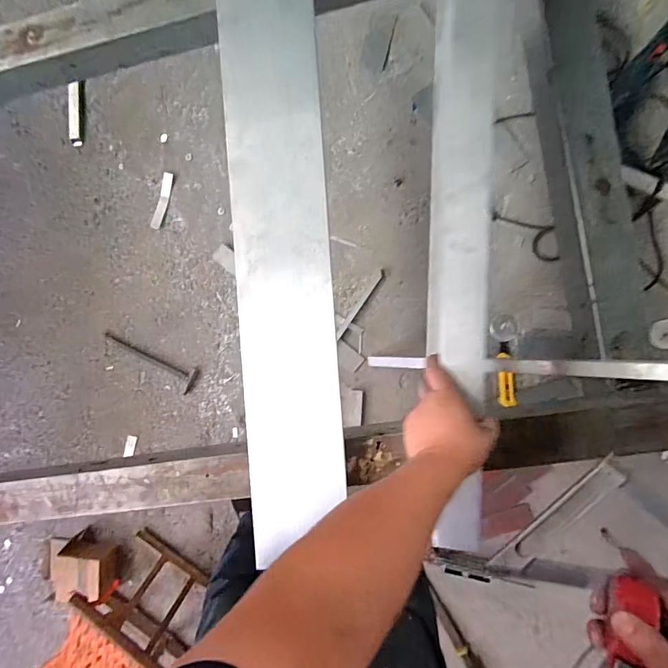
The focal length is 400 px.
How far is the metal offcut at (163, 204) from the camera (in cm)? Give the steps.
Edge pixels: (170, 172), (155, 229)
Actual span ~ 17.0 cm
Apparent span = sqrt((170 - 155)**2 + (229 - 172)**2) = 59 px
Distance = focal length * actual span / apparent span = 400 * 17.0 / 59 = 115.3 cm
